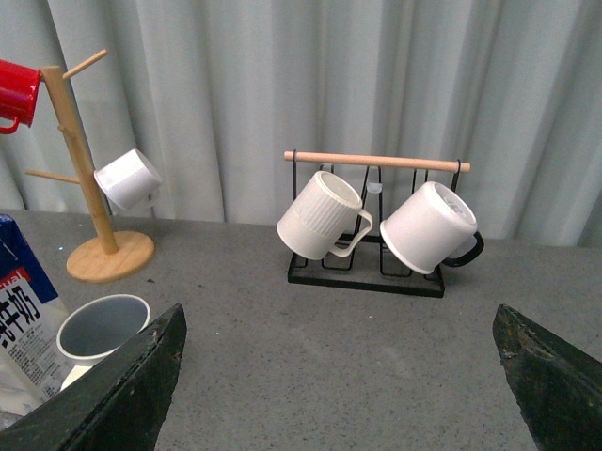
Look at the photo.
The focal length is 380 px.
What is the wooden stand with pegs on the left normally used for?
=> Hanging mugs
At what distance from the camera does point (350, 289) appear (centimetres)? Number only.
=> 54.2
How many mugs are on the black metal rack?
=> There are two mugs on the black metal rack.
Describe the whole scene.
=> A dark grey surface stands in front of a pale grey curtain, with several mugs around it. Some mugs are on a wooden stand at the left and others are on a black rack with a wooden bar at the back. Another mug and a blue and white package are near the left edge, and two dark gripper fingers reach in from the bottom corners.
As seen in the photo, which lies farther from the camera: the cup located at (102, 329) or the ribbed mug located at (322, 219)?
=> ribbed mug
